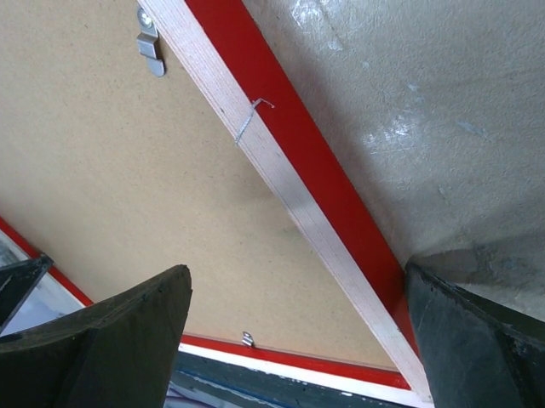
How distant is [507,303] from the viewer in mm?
129

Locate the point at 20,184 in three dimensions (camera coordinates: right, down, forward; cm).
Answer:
(-20.4, -1.5, 31.4)

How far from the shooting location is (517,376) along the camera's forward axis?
67 millimetres

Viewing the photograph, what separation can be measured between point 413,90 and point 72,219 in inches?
11.03

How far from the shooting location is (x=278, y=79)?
115 mm

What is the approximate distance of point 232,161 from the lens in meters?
0.15

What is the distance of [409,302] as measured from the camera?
0.446ft

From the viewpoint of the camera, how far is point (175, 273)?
13.2 cm

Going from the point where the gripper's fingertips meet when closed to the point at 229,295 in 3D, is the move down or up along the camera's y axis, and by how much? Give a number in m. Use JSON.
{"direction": "down", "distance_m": 0.029}

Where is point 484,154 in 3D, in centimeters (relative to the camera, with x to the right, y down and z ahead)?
(5.9, -1.4, 9.9)

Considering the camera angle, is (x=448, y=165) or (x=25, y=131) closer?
(x=448, y=165)

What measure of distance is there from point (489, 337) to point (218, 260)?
0.15 metres

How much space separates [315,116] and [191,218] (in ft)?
0.33

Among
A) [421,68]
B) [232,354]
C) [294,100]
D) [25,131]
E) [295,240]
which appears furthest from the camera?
[232,354]

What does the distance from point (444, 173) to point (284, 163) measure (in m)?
0.05

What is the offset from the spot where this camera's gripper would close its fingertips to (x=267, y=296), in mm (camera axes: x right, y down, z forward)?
(-12, 23, 58)

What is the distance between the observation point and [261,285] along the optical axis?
20.2 cm

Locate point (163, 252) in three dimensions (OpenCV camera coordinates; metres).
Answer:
(-0.070, 0.032, 0.244)

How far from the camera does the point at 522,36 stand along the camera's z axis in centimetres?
7.8

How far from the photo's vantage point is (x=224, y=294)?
23.5 centimetres

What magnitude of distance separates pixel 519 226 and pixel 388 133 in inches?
1.95

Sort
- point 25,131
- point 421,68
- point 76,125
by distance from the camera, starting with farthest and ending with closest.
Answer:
point 25,131 > point 76,125 > point 421,68

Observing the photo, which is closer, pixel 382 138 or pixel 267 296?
pixel 382 138

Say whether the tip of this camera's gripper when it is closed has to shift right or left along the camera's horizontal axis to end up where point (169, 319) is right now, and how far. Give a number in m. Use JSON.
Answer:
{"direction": "left", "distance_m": 0.044}

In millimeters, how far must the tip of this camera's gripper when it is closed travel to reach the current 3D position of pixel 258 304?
80

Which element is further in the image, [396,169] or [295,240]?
[295,240]

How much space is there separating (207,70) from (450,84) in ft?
0.23
